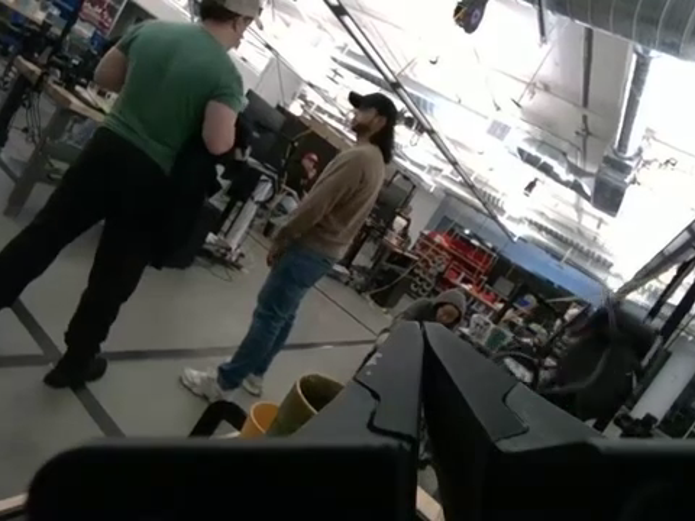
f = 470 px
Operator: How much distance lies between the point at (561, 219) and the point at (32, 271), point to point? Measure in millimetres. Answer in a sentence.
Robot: Taking depth into account, the point at (561, 219) and the point at (32, 271) are 4978 millimetres apart.
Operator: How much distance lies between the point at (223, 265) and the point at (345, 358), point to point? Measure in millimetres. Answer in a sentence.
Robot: Taking depth into account, the point at (223, 265) and the point at (345, 358) are 1479 millimetres apart.
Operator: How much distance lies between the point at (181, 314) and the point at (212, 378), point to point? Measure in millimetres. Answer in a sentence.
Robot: Taking depth into account, the point at (181, 314) and the point at (212, 378) are 695 millimetres apart.
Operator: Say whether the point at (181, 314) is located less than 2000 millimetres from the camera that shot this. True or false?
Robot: false
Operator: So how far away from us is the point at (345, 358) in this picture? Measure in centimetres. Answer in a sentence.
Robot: Along the camera's viewing axis, the point at (345, 358) is 394 centimetres out.
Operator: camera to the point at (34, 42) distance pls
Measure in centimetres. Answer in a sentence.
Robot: Measured from the camera, the point at (34, 42) is 347 centimetres away.
